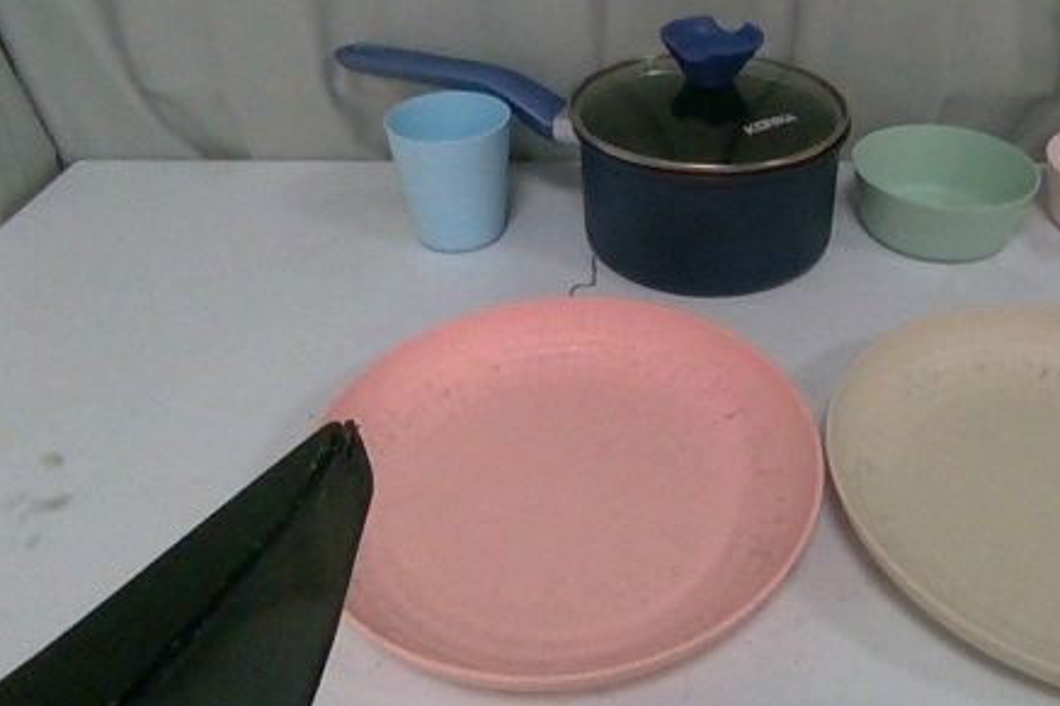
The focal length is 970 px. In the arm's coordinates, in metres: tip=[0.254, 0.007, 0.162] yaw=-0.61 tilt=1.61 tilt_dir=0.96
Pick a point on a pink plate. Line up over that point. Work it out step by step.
Pink plate: pixel (578, 481)
Spot straight below the gripper: below the image
Error right in the image ~ -0.038 m
Error up in the image ~ 0.259 m
Image right, in the arm's axes = (cos(yaw), sin(yaw)) = (cos(-0.61), sin(-0.61)) = (0.820, -0.573)
Image up, in the arm's axes = (-sin(yaw), cos(yaw)) = (0.573, 0.820)
Move = error right * image right + error up * image up = -0.038 * (0.820, -0.573) + 0.259 * (0.573, 0.820) = (0.117, 0.234) m
New position = tip + move = (0.254, 0.007) + (0.117, 0.234) = (0.371, 0.241) m
Length of the move = sqrt(0.117**2 + 0.234**2) = 0.262 m
Lined up before the move (within 0.02 m)? 0.262 >= 0.02, so no
